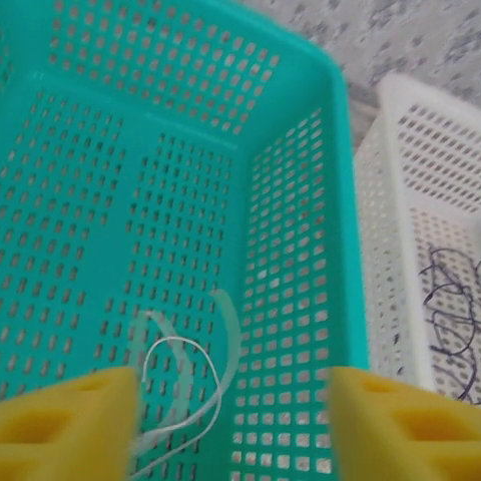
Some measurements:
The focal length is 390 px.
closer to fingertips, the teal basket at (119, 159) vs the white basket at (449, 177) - The teal basket
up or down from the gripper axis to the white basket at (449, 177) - Down
